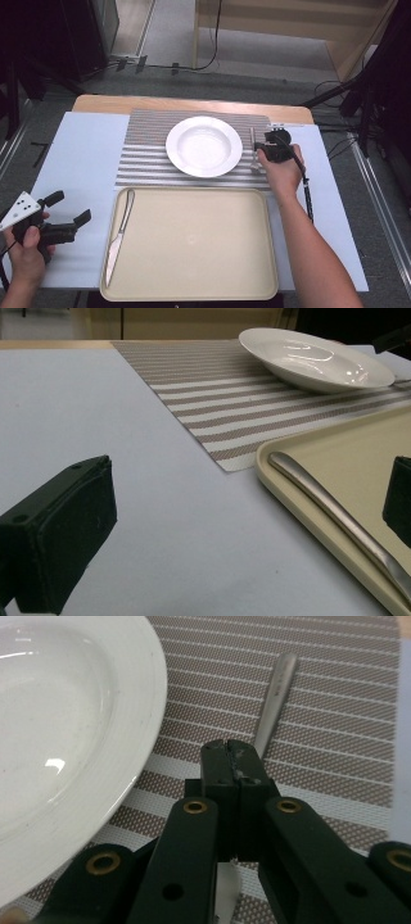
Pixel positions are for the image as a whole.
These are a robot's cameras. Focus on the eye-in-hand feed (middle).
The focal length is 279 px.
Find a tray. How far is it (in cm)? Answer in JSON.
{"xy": [357, 456], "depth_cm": 25.0}
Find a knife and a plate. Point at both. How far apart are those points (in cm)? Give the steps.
Knife: at (333, 513), depth ≈ 18.0 cm
Plate: at (314, 357), depth ≈ 44.2 cm
Offset across the image ≈ 21.5 cm
Depth offset = 44.2 − 18.0 = 26.2 cm
Distance = √(offset across the image² + depth offset²) = √(21.5² + 26.2²) = 33.9 cm
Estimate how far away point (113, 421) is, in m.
0.234
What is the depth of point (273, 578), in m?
0.147
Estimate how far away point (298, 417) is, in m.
0.297
